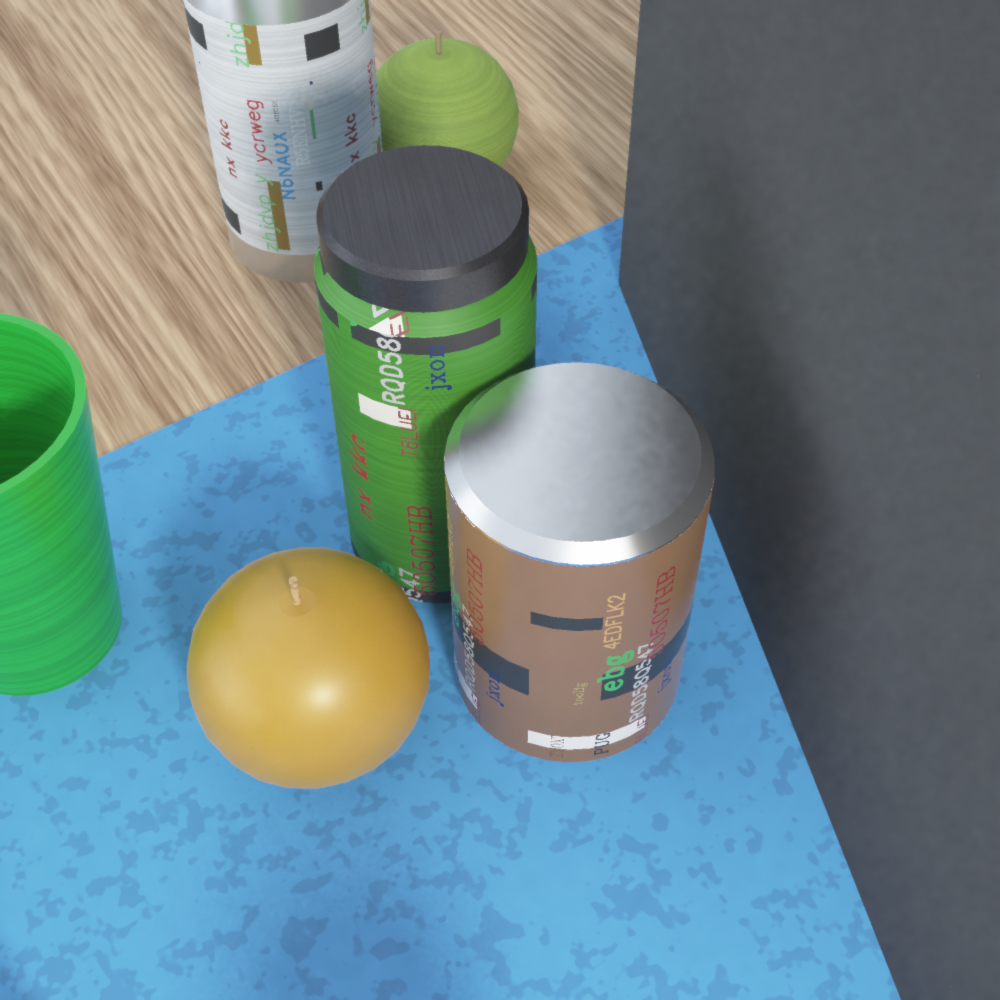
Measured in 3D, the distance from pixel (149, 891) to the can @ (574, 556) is one hundred sixty-nine millimetres.
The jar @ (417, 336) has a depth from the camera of three hundred eighty millimetres.
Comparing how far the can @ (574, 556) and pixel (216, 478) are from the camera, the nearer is the can @ (574, 556).
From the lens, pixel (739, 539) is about four hundred seventy-five millimetres away.
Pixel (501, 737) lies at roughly four hundred thirty-eight millimetres from the camera.
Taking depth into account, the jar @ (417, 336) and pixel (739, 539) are one hundred fifty-two millimetres apart.
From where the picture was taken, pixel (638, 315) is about five hundred sixty-three millimetres away.
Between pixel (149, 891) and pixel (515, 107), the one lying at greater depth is pixel (515, 107).
